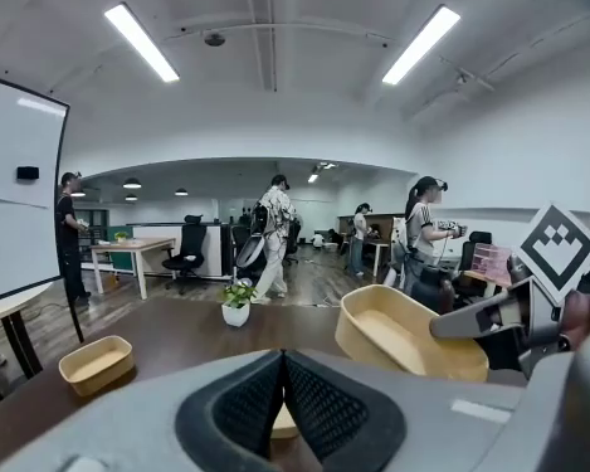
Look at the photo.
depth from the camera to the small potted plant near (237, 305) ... 0.51m.
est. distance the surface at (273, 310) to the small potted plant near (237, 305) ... 0.19m.
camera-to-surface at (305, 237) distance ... 5.59m.
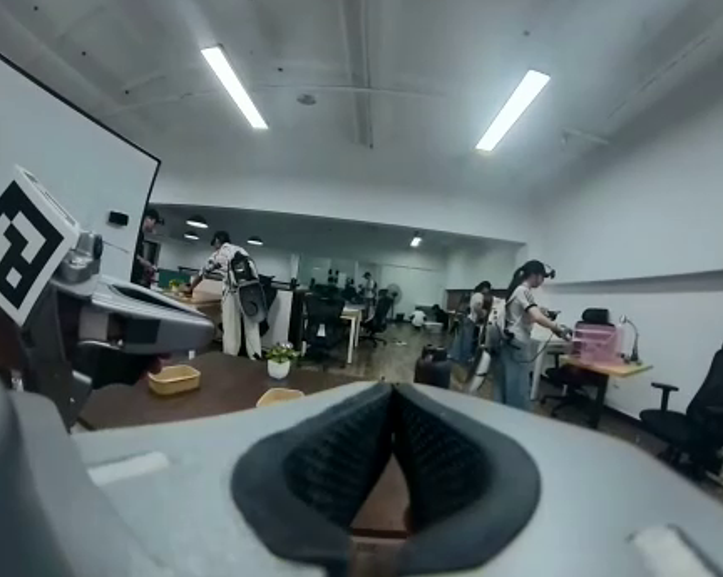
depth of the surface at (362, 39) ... 1.68m.
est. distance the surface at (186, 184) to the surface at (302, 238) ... 2.49m.
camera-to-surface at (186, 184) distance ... 3.78m.
